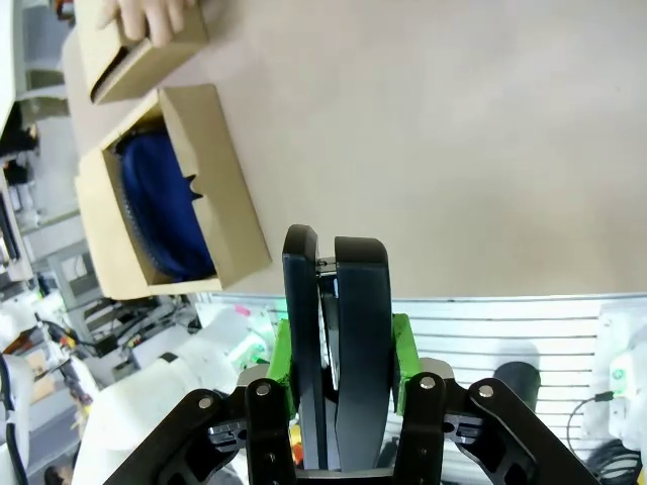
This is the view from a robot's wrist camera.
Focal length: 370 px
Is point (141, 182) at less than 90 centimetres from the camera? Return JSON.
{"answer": true}

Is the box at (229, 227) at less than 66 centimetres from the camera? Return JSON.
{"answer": true}

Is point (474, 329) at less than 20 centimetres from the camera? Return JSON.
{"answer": false}

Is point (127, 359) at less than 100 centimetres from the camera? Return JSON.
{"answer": false}

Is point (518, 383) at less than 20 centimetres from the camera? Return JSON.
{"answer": false}

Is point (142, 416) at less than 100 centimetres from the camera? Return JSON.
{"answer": true}

